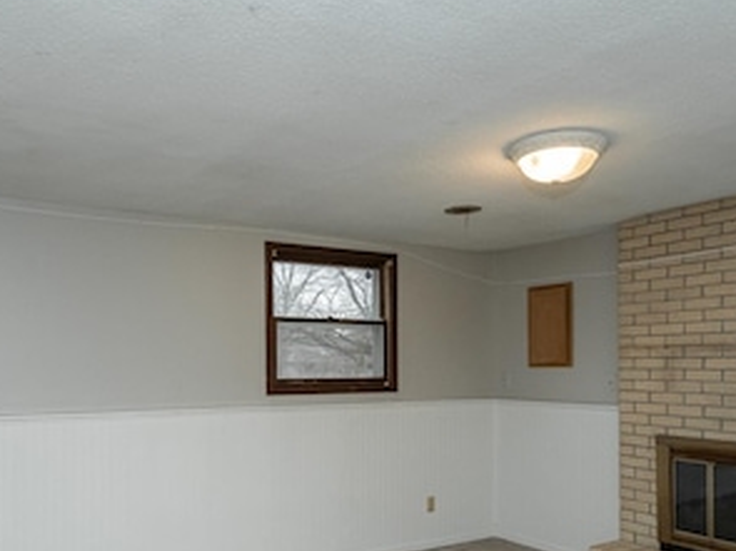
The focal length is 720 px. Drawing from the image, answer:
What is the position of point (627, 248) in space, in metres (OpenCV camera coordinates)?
(1.63, -0.14, 4.93)

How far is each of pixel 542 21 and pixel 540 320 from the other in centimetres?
367

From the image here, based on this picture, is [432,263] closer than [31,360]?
No

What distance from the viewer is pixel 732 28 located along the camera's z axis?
2255 mm

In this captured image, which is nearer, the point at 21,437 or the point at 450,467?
the point at 21,437

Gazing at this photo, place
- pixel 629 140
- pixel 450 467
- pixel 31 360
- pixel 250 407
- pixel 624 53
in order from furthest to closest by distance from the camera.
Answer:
pixel 450 467 → pixel 250 407 → pixel 31 360 → pixel 629 140 → pixel 624 53

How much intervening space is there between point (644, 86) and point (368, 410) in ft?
10.1

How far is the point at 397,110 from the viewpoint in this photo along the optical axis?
279 centimetres

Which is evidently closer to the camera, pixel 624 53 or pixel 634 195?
pixel 624 53

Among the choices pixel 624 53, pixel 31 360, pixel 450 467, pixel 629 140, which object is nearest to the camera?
pixel 624 53

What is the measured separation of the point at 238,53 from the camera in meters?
2.23

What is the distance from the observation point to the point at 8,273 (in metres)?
3.82

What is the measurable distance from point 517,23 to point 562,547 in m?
4.16

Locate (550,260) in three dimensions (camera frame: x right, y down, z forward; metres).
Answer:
(1.31, -0.07, 5.59)

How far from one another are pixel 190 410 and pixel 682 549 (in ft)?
10.1

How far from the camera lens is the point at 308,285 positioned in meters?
5.11

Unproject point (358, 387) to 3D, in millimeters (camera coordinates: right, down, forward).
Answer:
(-93, 830, 5170)

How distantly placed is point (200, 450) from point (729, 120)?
3214mm

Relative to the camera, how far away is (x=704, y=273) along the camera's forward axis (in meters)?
4.49

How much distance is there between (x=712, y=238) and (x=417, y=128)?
2343 mm

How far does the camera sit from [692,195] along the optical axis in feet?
14.2

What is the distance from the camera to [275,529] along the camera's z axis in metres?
4.58

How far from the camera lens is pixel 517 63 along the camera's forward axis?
7.92ft
